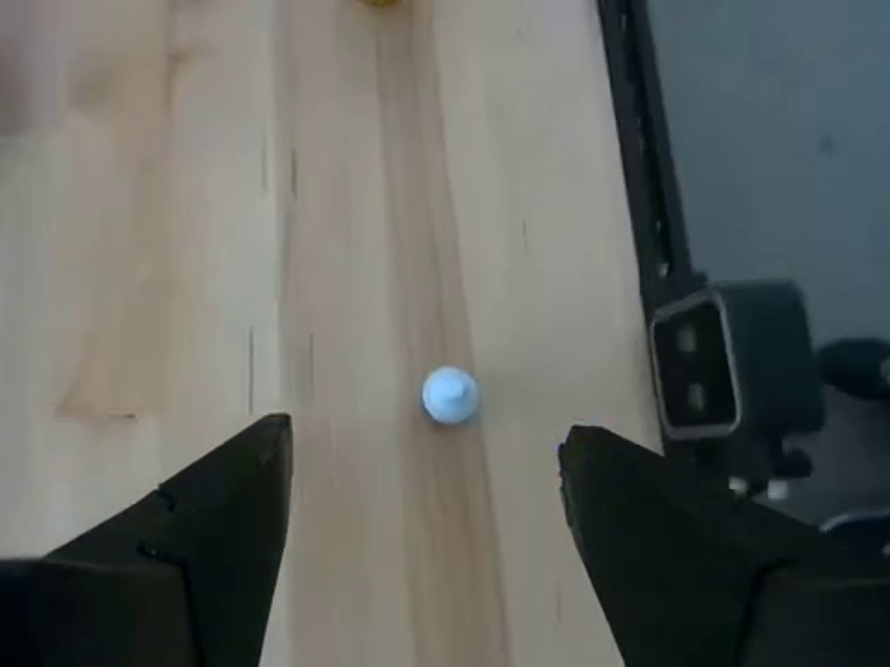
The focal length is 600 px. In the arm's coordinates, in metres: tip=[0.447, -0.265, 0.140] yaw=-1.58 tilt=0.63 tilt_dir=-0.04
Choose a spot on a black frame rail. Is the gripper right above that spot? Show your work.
Black frame rail: at (636, 151)
Going straight down, the gripper lands at: (399, 479)
Offset right in the picture ~ 0.097 m
Offset up in the picture ~ 0.128 m
Picture right, in the arm's axes = (cos(yaw), sin(yaw)) = (cos(-1.58), sin(-1.58)) = (-0.009, -1.000)
Picture up, in the arm's axes = (-sin(yaw), cos(yaw)) = (1.000, -0.009)
Move = offset right * picture right + offset up * picture up = 0.097 * (-0.009, -1.000) + 0.128 * (1.000, -0.009) = (0.127, -0.098) m
Goal = tip + move = (0.447, -0.265) + (0.127, -0.098) = (0.574, -0.363) m
Distance to move = sqrt(0.127**2 + (-0.098)**2) = 0.160 m
Lined up (within 0.02 m)? 0.160 >= 0.02, so no
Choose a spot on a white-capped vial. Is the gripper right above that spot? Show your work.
White-capped vial: at (449, 393)
Going straight down, the gripper lands at: (399, 479)
Offset right in the picture ~ 0.014 m
Offset up in the picture ~ 0.024 m
Picture right, in the arm's axes = (cos(yaw), sin(yaw)) = (cos(-1.58), sin(-1.58)) = (-0.009, -1.000)
Picture up, in the arm's axes = (-sin(yaw), cos(yaw)) = (1.000, -0.009)
Move = offset right * picture right + offset up * picture up = 0.014 * (-0.009, -1.000) + 0.024 * (1.000, -0.009) = (0.024, -0.014) m
Goal = tip + move = (0.447, -0.265) + (0.024, -0.014) = (0.471, -0.279) m
Distance to move = sqrt(0.024**2 + (-0.014)**2) = 0.028 m
Lined up (within 0.02 m)? 0.028 >= 0.02, so no
